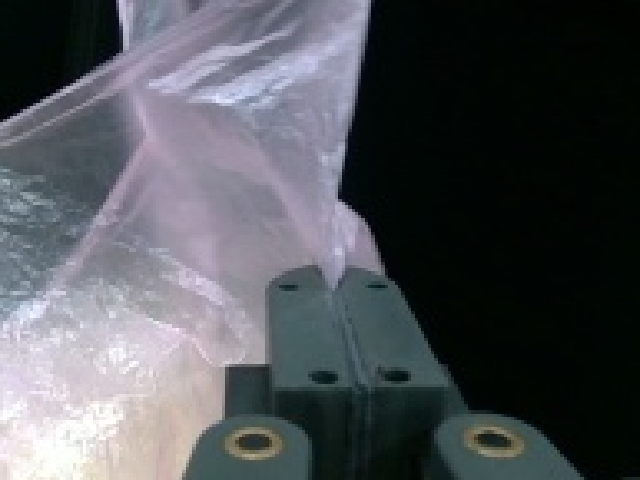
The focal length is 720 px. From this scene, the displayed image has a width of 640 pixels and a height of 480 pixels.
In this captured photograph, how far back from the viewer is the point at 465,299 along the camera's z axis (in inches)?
44.81

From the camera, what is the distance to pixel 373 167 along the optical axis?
1.154 metres

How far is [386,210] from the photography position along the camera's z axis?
1161 mm

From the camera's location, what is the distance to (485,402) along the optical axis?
1.158 m

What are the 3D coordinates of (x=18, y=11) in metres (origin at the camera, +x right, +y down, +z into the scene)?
(-0.544, -0.412, 1.277)

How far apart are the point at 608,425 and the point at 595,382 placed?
0.069 metres

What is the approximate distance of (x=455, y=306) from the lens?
3.764 feet

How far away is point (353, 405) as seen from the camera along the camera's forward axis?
0.272 feet

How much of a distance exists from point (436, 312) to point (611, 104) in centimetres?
39.6

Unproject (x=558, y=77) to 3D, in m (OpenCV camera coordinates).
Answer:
(0.326, -0.223, 1.029)

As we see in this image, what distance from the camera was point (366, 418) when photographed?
0.272 ft

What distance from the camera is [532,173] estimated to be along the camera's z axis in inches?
41.93

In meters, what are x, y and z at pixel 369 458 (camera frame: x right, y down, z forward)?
(0.006, 0.026, 0.084)

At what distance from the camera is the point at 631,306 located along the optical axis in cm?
104.9
